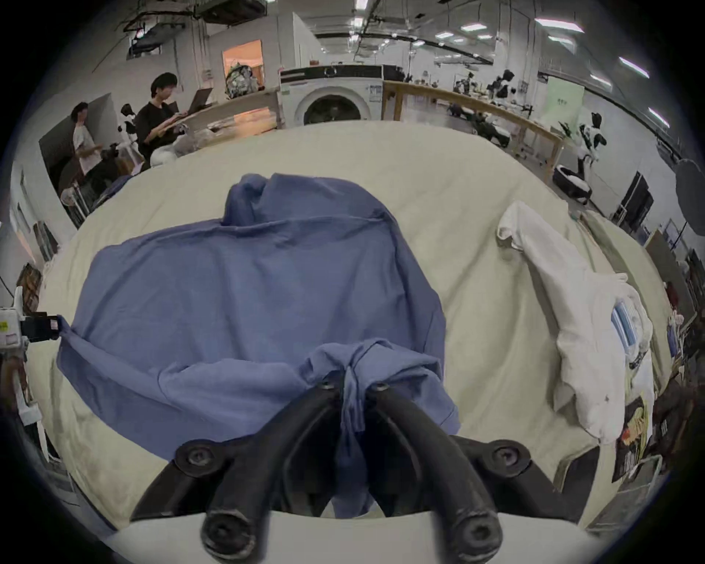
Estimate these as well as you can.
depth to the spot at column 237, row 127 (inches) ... 52
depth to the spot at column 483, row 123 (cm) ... 247
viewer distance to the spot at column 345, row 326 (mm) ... 157
